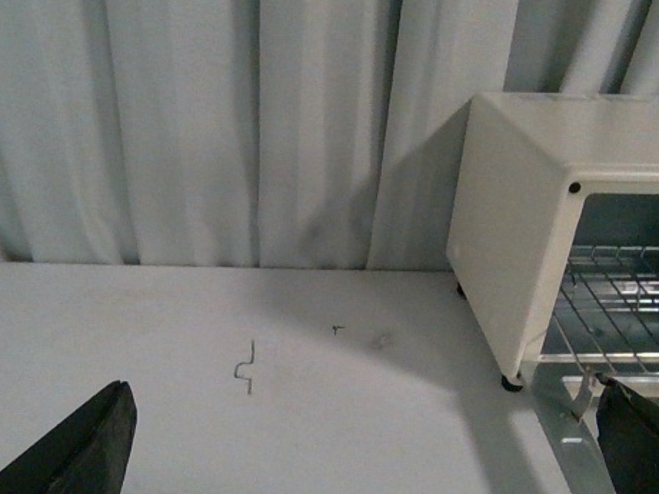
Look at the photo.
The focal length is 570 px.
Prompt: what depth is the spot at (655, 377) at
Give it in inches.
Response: ~16.2 in.

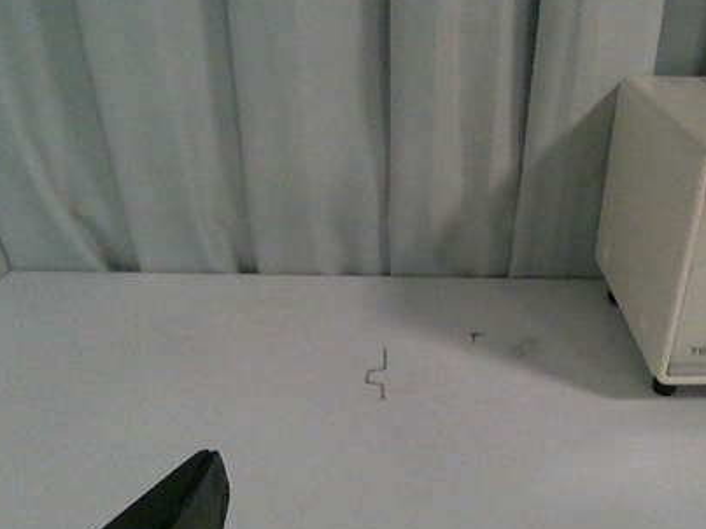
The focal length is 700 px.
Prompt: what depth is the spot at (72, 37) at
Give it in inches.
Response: ~23.2 in.

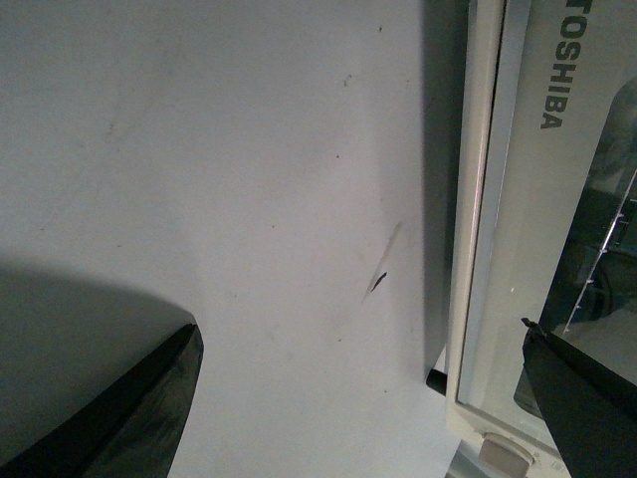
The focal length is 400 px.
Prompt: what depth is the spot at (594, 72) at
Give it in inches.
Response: ~4.7 in.

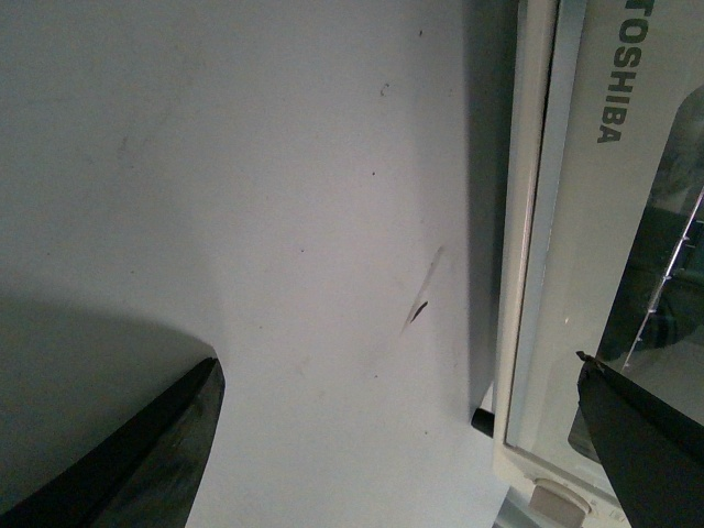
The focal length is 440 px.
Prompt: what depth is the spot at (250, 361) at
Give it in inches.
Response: ~4.2 in.

